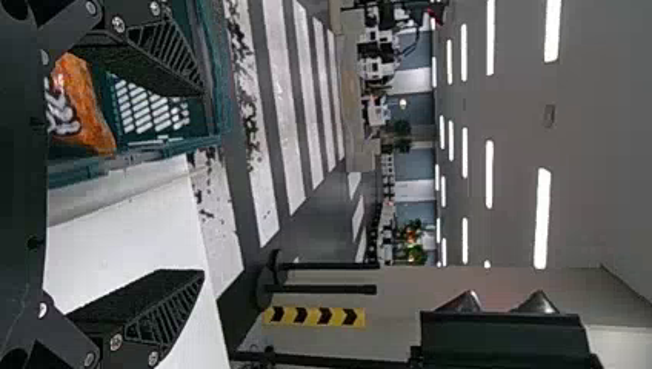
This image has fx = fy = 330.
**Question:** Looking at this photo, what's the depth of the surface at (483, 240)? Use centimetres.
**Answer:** 674

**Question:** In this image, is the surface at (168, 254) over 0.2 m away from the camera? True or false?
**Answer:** True.

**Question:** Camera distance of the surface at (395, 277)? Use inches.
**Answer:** 116

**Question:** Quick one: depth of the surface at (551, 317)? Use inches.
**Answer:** 60

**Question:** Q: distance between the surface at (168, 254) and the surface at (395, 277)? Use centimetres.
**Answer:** 267

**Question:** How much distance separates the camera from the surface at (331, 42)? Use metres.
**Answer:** 5.75

